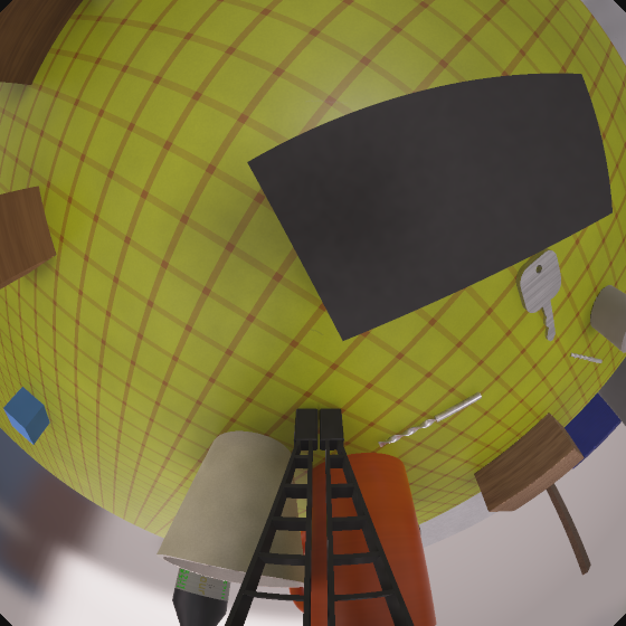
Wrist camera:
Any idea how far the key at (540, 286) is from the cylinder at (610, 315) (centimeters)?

6.2 cm

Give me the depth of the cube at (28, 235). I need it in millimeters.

68 mm

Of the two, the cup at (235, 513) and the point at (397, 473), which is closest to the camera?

The cup at (235, 513)

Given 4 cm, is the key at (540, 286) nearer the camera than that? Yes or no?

No

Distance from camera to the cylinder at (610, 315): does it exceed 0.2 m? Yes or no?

No

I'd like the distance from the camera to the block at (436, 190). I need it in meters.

0.048 m

